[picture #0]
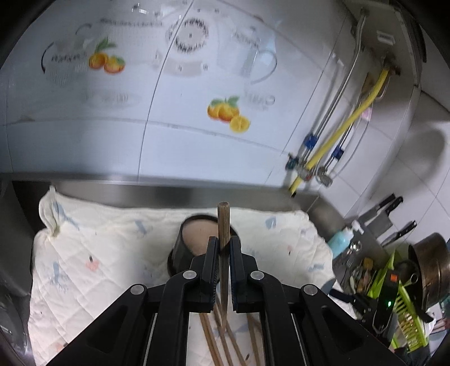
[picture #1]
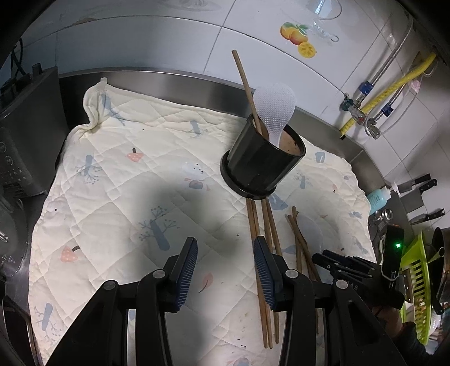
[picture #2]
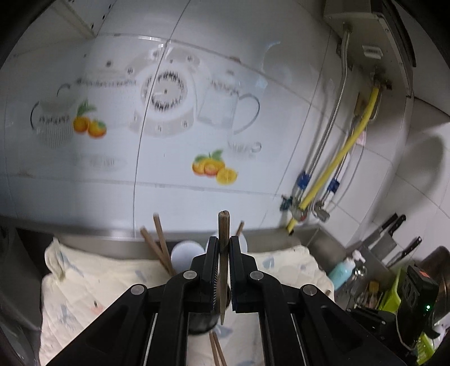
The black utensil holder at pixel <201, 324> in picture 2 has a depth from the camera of 242 mm.
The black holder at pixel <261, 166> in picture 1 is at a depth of 241 mm.
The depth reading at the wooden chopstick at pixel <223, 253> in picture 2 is 123 mm.
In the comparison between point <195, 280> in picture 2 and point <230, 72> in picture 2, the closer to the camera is point <195, 280> in picture 2.
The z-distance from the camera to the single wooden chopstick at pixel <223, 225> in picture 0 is 112 mm.
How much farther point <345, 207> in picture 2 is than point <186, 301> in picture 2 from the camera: 461 mm.
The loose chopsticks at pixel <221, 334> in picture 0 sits 231 mm from the camera.
